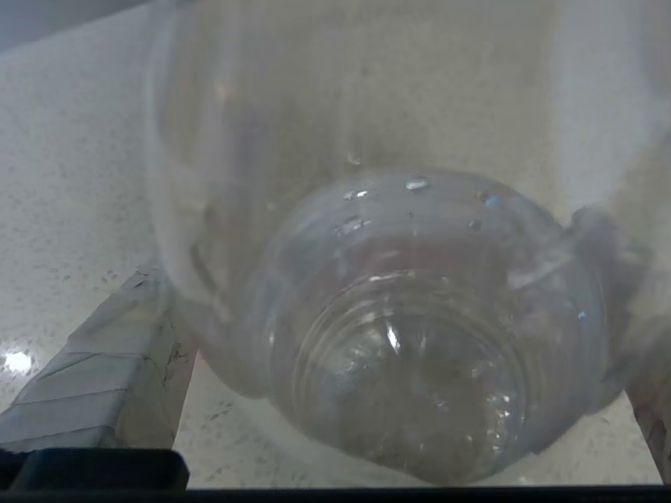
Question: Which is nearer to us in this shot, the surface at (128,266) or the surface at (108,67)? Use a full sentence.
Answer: Between the surface at (108,67) and the surface at (128,266), the nearer to the camera turns out to be the surface at (128,266).

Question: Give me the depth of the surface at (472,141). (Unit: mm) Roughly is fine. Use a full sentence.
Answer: Seen from the camera, the surface at (472,141) lies at a depth of 238 millimeters.

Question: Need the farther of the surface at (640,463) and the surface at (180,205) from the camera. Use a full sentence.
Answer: Seen from the camera, of the surface at (640,463) and the surface at (180,205) the further one is the surface at (180,205).

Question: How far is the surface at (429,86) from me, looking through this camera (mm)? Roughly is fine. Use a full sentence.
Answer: The distance between the camera and the surface at (429,86) comes out to 266 millimeters.

